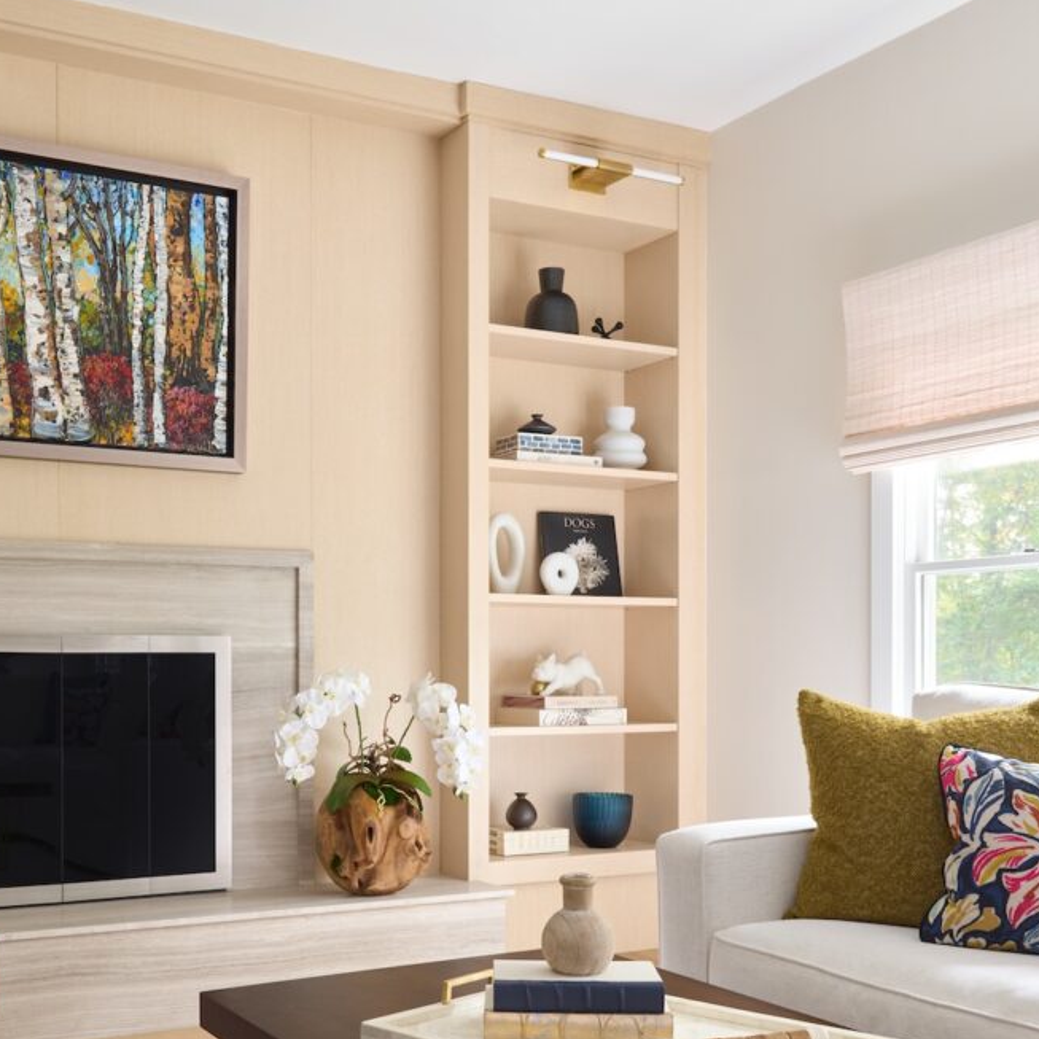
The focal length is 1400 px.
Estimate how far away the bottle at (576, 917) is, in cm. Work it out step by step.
Endpoints: (576, 872), (576, 977)
Actual size: about 13.5 cm
Size in pixels = 977 - 872 = 105 px
Depth = focal length * actual size / size in pixels = 1400 * 13.5 / 105 = 180.0 cm
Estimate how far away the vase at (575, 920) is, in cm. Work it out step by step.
Endpoints: (576, 872), (576, 977)
Actual size: about 13.5 cm
Size in pixels = 977 - 872 = 105 px
Depth = focal length * actual size / size in pixels = 1400 * 13.5 / 105 = 180.0 cm
